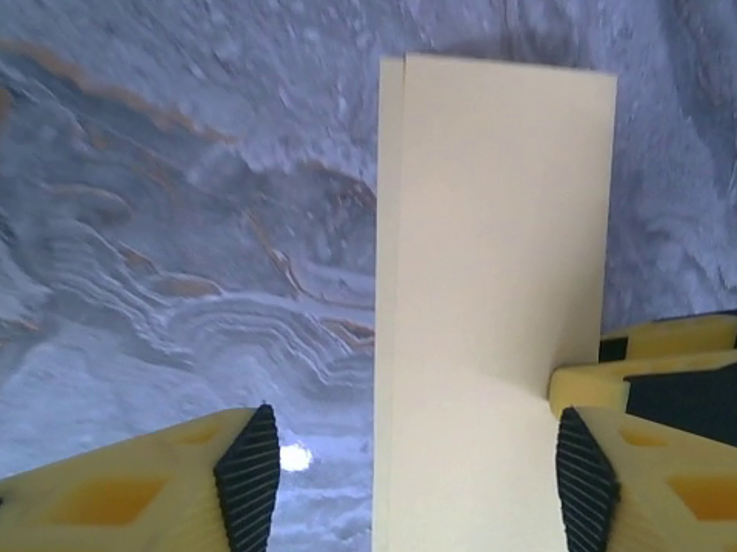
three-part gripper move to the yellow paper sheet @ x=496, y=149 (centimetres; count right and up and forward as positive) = [2.6, 0.5, 11.8]
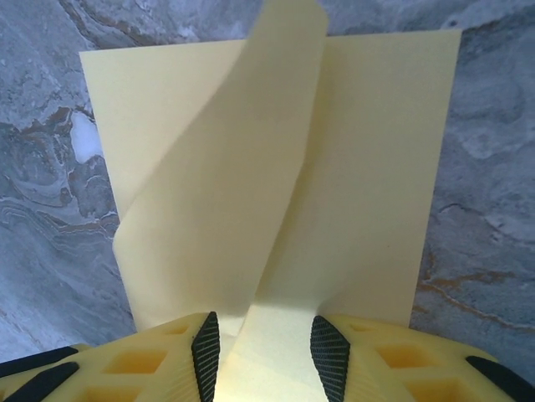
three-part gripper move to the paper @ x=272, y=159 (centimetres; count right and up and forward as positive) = [0.0, 4.8, 0.5]
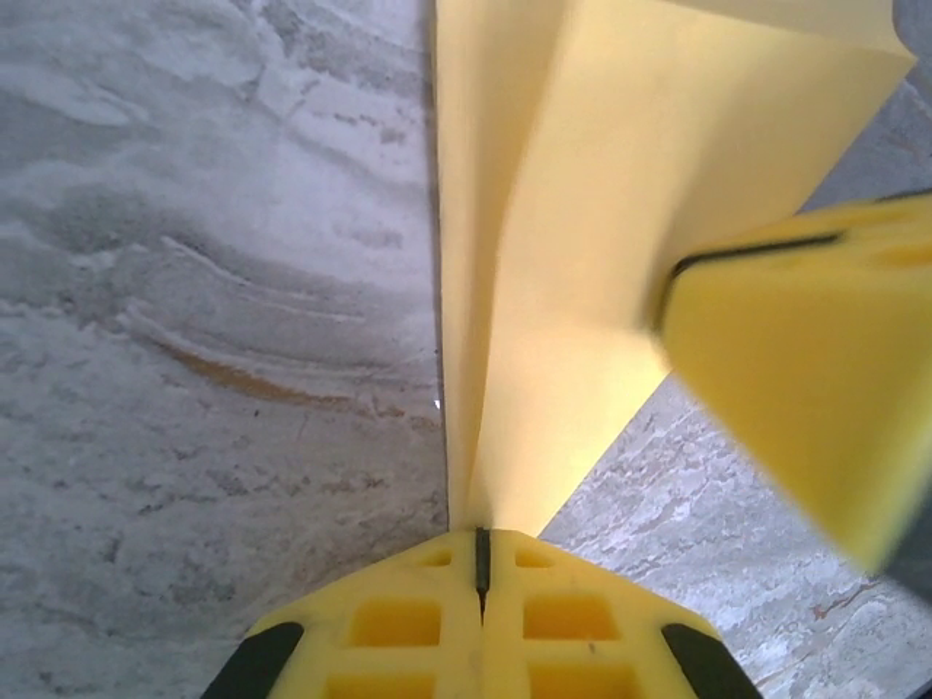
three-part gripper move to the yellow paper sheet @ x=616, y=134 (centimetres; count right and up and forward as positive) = [1.9, 6.4, 1.7]
